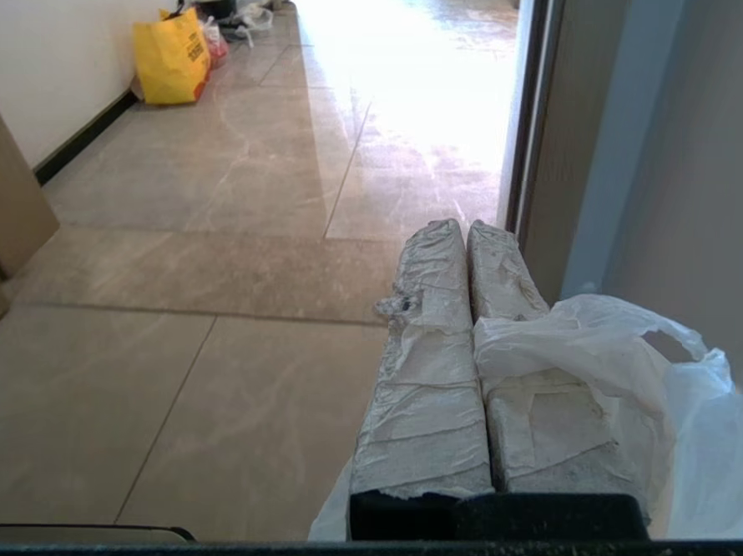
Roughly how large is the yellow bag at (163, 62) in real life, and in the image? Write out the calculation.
True span ≈ 23.0 cm
Edges: (137, 69), (206, 52)
Apparent span = √((206 - 137)² + (69 - 52)²) = 71 px
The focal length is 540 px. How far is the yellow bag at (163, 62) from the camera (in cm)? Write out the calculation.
Depth = focal length · true span / apparent span = 540 · 23.0 / 71 = 174.9 cm
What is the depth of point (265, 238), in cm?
122.9
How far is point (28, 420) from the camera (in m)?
0.871
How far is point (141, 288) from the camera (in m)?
1.107
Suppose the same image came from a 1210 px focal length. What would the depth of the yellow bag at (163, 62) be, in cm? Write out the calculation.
Depth = focal length · true span / apparent span = 1210 · 23.0 / 71 = 392.0 cm
